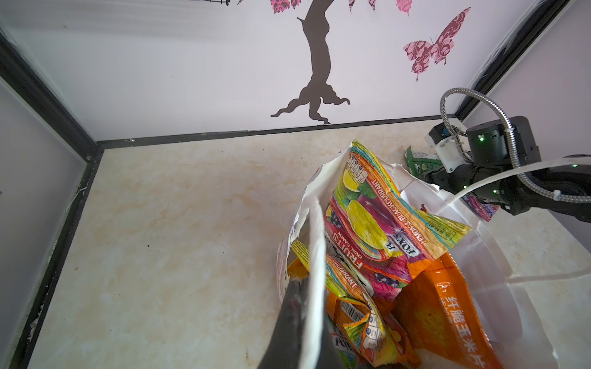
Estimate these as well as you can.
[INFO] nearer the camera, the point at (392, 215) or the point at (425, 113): the point at (392, 215)
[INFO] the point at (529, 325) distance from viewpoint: 0.15 m
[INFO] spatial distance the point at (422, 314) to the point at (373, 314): 0.06 m
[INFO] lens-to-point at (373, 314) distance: 0.20 m
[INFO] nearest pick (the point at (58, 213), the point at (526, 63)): the point at (58, 213)
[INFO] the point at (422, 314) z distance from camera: 0.21 m
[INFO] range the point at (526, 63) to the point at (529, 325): 0.82 m
